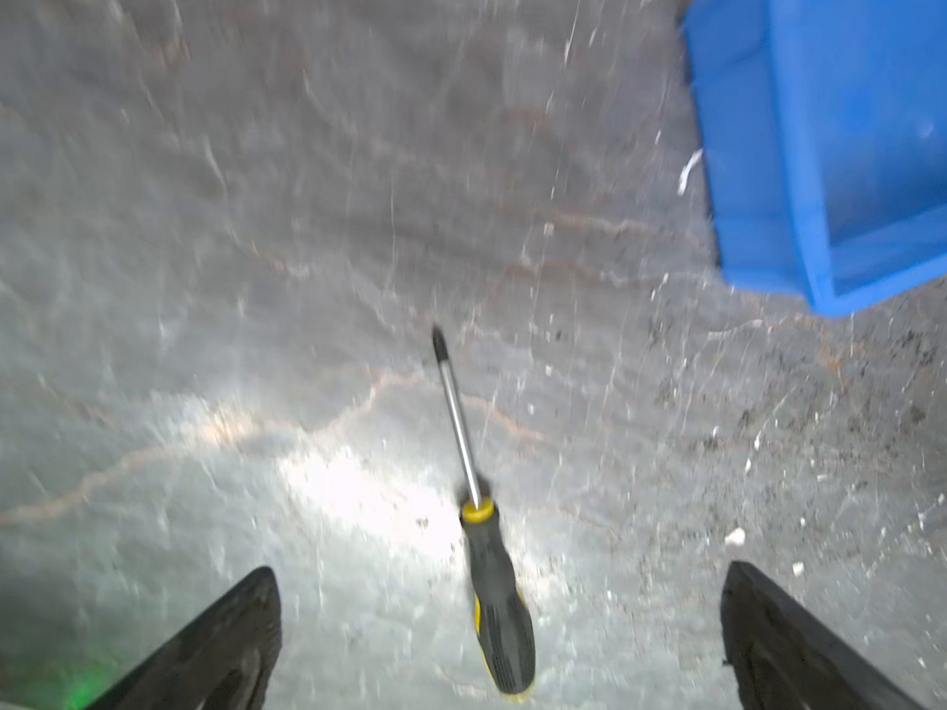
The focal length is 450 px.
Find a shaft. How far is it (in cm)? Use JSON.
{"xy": [439, 340], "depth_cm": 19.4}
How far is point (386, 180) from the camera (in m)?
0.181
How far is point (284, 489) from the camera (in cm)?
18.6
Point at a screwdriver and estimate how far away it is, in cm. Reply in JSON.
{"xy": [501, 617], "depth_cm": 19.7}
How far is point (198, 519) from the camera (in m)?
0.180
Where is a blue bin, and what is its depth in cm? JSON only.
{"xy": [918, 102], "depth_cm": 23.3}
